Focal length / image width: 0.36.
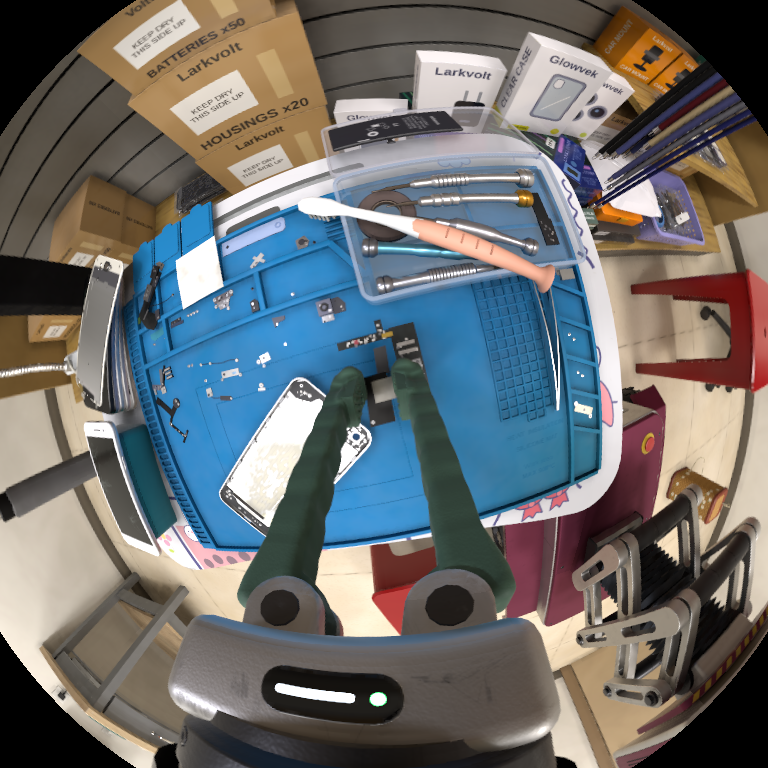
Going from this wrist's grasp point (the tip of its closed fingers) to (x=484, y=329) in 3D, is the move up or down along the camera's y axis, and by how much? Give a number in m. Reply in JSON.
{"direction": "up", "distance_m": 0.040}

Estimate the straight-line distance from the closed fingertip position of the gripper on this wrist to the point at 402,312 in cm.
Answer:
6.0

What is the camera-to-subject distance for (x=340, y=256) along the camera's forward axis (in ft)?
0.62

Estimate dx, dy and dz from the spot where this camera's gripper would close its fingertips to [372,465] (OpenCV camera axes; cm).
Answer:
(-0.6, 6.7, 4.2)

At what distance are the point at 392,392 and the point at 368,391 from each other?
0.01m

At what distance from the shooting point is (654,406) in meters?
0.45

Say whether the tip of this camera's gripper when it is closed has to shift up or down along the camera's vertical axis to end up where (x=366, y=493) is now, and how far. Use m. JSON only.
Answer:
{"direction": "down", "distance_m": 0.093}

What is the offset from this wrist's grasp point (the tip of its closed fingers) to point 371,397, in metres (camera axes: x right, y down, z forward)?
(-0.005, 0.010, 0.004)

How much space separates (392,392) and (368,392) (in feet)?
0.05

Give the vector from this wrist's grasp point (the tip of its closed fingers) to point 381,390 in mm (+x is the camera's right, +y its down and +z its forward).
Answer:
(2, 5, 3)

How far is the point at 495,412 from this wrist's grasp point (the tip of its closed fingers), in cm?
10.0

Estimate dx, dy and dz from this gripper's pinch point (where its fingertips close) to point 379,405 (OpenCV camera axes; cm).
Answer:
(0.0, 1.5, 0.5)

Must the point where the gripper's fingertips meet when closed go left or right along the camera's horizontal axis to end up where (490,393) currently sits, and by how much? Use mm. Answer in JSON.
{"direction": "right", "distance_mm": 86}

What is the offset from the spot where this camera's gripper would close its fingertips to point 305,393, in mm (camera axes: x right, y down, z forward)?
(-57, 8, 33)

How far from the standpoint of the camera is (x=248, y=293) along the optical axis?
0.653ft

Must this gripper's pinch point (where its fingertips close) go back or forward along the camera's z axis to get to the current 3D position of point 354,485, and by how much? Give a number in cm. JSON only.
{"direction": "forward", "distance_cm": 4.6}

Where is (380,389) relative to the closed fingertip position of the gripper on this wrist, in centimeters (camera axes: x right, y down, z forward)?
(0.1, 0.5, 0.3)

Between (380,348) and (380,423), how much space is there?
1.92 inches

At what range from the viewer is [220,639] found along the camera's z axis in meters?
0.02

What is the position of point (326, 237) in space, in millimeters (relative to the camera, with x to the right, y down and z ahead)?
(-45, -114, 191)
